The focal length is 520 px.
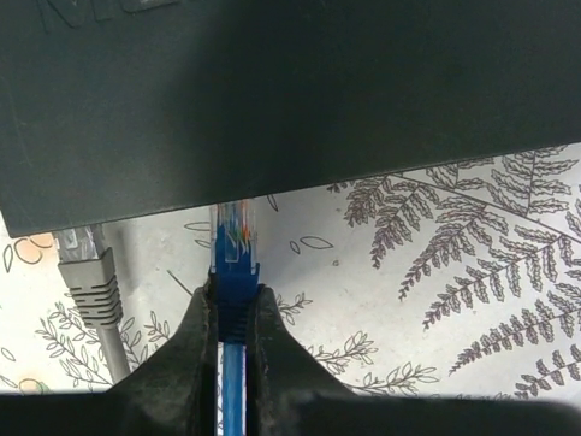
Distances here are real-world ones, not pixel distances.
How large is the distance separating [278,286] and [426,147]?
2.51 inches

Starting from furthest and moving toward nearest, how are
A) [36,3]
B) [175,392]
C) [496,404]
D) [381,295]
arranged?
[381,295] > [36,3] > [175,392] > [496,404]

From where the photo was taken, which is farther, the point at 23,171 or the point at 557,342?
the point at 557,342

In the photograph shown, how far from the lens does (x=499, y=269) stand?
155mm

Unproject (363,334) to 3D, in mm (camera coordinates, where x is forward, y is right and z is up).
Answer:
(162, 22, -36)

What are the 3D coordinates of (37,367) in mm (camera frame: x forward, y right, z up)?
(167, -86, -51)

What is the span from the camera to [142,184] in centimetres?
11.4

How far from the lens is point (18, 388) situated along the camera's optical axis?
0.17 meters

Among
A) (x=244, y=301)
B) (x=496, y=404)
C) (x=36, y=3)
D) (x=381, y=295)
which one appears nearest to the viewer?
(x=496, y=404)

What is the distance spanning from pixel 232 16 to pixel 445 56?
43 mm

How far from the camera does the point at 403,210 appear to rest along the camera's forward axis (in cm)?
14.9

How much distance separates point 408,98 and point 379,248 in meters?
0.06

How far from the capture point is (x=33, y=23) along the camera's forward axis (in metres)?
0.10

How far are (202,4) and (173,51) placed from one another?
0.01 meters

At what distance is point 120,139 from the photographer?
11.1 centimetres

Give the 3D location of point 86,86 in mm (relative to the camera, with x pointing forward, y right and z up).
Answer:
(107, -43, 28)

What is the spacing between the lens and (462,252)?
0.15 m

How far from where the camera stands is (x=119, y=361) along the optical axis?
0.513ft

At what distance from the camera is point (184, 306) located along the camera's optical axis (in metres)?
0.16

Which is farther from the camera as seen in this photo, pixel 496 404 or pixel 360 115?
pixel 360 115

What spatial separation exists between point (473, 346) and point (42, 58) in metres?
0.14

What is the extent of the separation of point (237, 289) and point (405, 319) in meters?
0.06

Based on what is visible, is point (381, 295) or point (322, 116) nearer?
point (322, 116)
